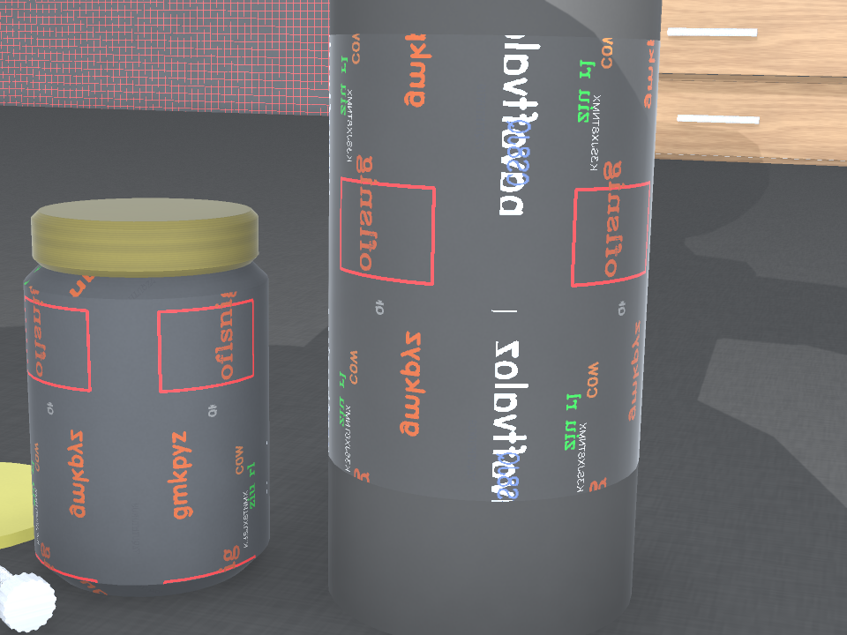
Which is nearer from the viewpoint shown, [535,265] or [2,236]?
[535,265]

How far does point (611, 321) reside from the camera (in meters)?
0.330

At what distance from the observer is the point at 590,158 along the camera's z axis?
0.316 metres

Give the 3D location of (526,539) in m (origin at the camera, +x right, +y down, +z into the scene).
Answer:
(0.026, 0.057, 0.330)

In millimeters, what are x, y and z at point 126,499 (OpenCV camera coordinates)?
(-80, 49, 351)

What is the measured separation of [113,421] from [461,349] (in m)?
0.098

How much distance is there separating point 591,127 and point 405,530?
11.3 centimetres

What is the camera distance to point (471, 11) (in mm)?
304

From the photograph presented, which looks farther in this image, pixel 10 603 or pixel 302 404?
pixel 302 404

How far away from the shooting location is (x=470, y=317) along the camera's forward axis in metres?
0.318

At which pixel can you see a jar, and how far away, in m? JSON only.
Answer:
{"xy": [147, 393], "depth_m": 0.346}

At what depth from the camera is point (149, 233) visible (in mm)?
341

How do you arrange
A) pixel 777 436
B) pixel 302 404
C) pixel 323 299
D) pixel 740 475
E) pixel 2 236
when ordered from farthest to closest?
pixel 2 236 > pixel 323 299 > pixel 302 404 > pixel 777 436 > pixel 740 475

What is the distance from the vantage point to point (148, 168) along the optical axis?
1.766m

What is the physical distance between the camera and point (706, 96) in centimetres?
205.7

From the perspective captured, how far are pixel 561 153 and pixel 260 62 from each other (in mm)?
3336

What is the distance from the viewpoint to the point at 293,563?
0.389 meters

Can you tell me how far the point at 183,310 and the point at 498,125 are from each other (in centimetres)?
10.0
